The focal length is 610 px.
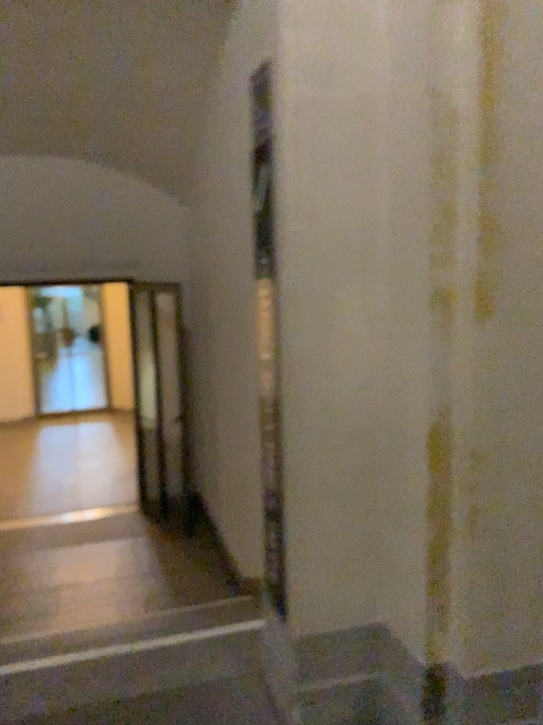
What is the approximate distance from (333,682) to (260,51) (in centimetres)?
198

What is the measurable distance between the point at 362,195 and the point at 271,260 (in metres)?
0.32

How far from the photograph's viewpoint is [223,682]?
2.25 meters

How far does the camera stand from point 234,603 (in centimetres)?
298

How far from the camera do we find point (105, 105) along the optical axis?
4.55 m

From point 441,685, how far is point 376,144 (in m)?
1.56

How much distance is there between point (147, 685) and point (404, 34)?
2.28 m

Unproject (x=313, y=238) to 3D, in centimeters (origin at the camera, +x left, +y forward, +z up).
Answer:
(-12, 176, 35)

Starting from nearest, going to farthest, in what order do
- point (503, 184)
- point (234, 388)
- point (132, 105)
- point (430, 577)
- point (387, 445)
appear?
point (503, 184) → point (430, 577) → point (387, 445) → point (234, 388) → point (132, 105)

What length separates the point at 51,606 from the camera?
417 centimetres

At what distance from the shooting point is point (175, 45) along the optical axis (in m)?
3.92

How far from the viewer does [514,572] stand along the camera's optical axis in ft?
5.59

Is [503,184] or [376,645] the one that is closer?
[503,184]

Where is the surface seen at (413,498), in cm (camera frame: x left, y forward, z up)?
(-40, 174, -39)

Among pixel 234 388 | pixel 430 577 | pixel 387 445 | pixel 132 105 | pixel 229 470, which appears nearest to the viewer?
pixel 430 577

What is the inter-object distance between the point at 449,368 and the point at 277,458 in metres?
0.58

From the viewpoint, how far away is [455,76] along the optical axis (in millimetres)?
1501

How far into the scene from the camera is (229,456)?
421cm

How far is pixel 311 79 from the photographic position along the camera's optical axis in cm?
169

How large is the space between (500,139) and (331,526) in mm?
1197

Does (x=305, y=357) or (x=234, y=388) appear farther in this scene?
(x=234, y=388)

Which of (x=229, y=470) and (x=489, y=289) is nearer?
(x=489, y=289)

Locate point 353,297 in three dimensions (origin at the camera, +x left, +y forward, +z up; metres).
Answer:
(-0.24, 1.83, 0.19)
